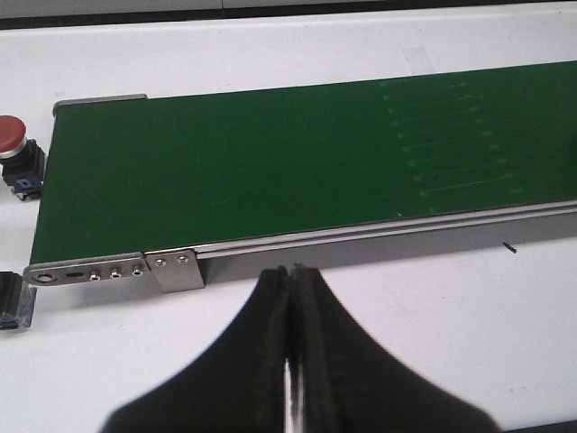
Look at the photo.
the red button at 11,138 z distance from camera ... 36 centimetres
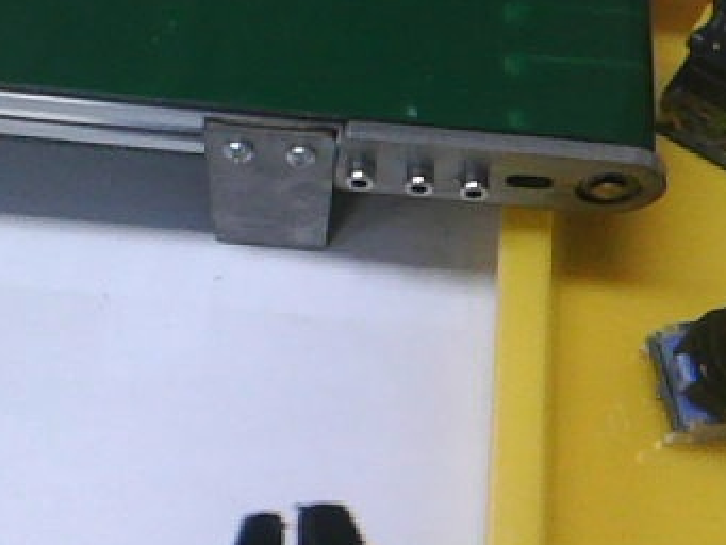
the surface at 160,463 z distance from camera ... 29 centimetres
